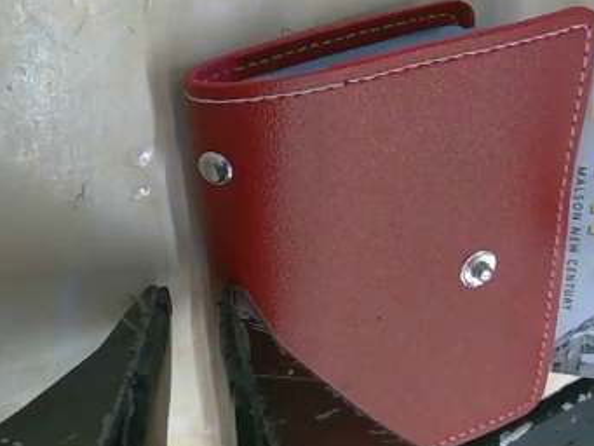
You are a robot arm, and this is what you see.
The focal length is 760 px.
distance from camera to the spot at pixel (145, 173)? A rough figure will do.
14 centimetres

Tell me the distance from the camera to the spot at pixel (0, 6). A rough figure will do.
11 centimetres

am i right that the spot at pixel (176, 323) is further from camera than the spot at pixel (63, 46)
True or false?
true

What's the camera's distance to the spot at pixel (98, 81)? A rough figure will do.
13 centimetres

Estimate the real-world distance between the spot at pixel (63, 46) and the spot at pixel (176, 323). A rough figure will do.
6 centimetres

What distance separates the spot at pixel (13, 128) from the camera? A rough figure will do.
12 centimetres

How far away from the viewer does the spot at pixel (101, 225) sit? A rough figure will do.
14 centimetres

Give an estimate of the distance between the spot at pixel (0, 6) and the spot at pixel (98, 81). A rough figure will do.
2 centimetres

